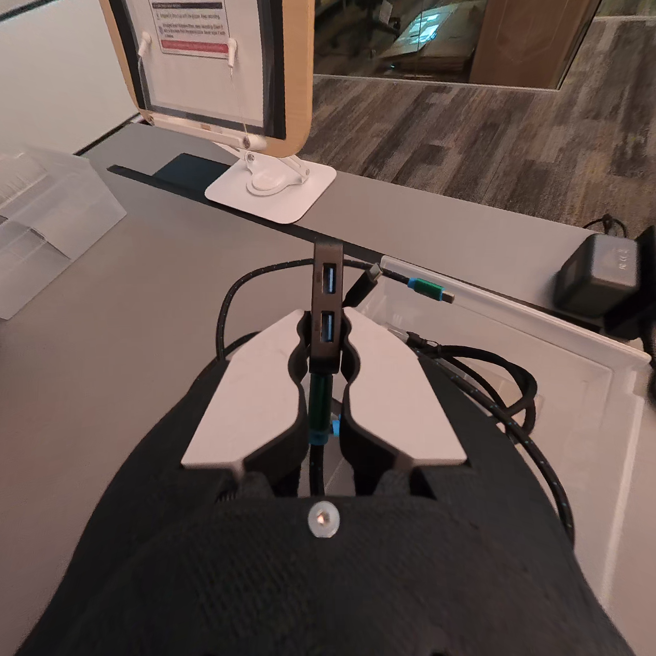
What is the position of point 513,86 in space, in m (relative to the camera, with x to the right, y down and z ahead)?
(1.299, -1.691, 1.928)

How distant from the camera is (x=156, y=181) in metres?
0.590

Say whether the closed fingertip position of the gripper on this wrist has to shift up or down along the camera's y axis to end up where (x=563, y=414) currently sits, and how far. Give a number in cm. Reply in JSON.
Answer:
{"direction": "down", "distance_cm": 9.2}

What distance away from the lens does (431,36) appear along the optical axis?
88.08 inches

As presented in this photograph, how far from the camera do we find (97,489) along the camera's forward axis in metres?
0.299

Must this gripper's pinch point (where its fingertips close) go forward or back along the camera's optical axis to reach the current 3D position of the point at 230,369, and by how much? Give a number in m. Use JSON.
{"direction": "back", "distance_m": 0.054}

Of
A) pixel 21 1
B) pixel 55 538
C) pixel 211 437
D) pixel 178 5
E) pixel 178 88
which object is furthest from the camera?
pixel 21 1

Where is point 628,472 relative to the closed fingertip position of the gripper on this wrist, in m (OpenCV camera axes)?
(0.195, 0.101, 0.033)

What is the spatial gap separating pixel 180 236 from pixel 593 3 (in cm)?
261.2

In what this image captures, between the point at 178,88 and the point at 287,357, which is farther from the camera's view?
the point at 178,88

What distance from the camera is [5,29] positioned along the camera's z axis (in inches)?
70.57

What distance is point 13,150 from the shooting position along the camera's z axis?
1.996 metres

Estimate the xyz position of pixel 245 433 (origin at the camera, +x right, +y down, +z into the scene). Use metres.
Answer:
(-0.021, 0.027, 0.070)

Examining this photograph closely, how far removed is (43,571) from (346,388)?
401 millimetres

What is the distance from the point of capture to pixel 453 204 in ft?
1.441

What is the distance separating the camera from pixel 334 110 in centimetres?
214.5

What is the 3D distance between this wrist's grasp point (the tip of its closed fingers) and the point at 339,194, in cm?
41.4

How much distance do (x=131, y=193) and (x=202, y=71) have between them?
1.167ft

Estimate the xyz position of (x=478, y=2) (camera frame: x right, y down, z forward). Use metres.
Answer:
(1.227, -2.654, 2.245)

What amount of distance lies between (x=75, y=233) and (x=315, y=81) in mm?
2876

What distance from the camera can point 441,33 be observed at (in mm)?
2210

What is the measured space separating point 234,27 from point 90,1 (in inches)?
126.92

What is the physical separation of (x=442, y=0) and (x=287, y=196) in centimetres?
440.9

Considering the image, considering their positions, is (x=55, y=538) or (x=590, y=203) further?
(x=590, y=203)

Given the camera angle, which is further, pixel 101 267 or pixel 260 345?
pixel 101 267

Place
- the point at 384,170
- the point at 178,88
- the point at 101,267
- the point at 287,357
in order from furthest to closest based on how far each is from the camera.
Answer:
the point at 384,170
the point at 101,267
the point at 178,88
the point at 287,357

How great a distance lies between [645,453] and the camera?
0.828ft
